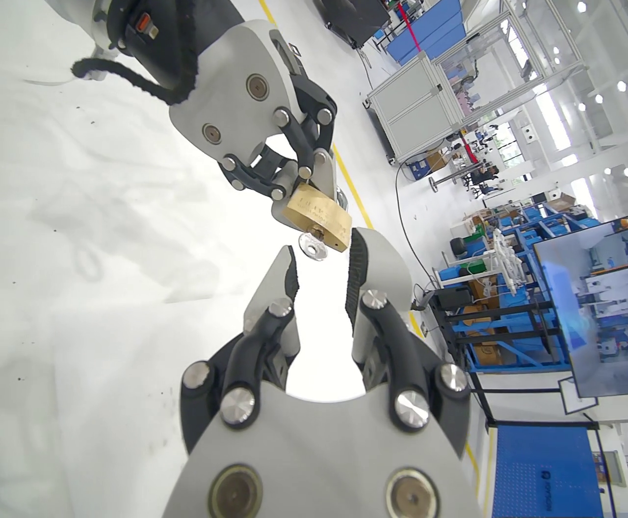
Q1. Find the depth of the surface at (x=513, y=445). (Unit: feet) Reply in plain English.
A1. From the lens, the surface at (x=513, y=445) is about 7.4 feet away.

Q2. quick check: the surface at (x=480, y=195) or the surface at (x=535, y=308) closer to cam? Reply in plain English.
A2. When the surface at (x=480, y=195) and the surface at (x=535, y=308) are compared by distance to the camera, the closer is the surface at (x=535, y=308).

Q3. the depth at the surface at (x=403, y=219)? (Unit: feet) Reply in plain English.
A3. The distance between the lens and the surface at (x=403, y=219) is 8.8 feet.

Q4. Could you estimate how far the surface at (x=518, y=54) is from the camera? (Unit: feet) Reply in plain English.
A4. The surface at (x=518, y=54) has a depth from the camera of 6.9 feet.

Q5. So how far away from us is the surface at (x=463, y=222) in this picture? (Unit: feet) Reply in plain English.
A5. The distance between the lens and the surface at (x=463, y=222) is 13.3 feet.

Q6. If you measured straight from the surface at (x=518, y=54) to the surface at (x=480, y=195) with a ruler, what would you get? (Unit: feet) Reply in plain English.
A6. The straight-line distance between the surface at (x=518, y=54) and the surface at (x=480, y=195) is 16.0 feet.

